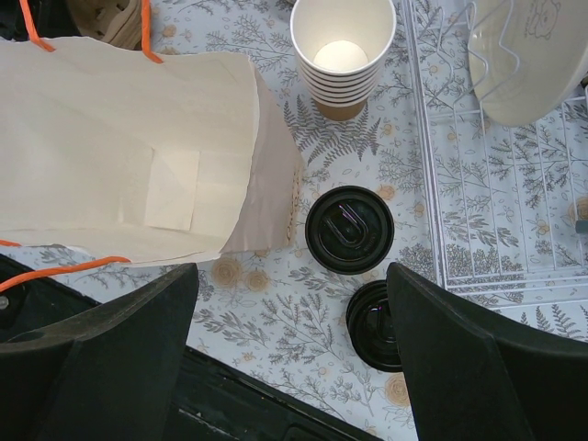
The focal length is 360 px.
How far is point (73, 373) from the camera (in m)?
0.067
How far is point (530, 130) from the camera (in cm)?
43.3
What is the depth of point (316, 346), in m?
0.450
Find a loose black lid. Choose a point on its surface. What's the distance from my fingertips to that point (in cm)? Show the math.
Where the fingertips would meet: at (290, 271), depth ≈ 14.9 cm
Loose black lid: at (372, 322), depth ≈ 38.7 cm
Ahead = object depth - fingertip depth = 38.7 - 14.9 = 23.8 cm
Right of the fingertips ≈ 8.5 cm
Down from the fingertips ≈ 8.6 cm
Total distance = √(ahead² + right² + down²) = √(23.8² + 8.5² + 8.6²) = 26.7 cm
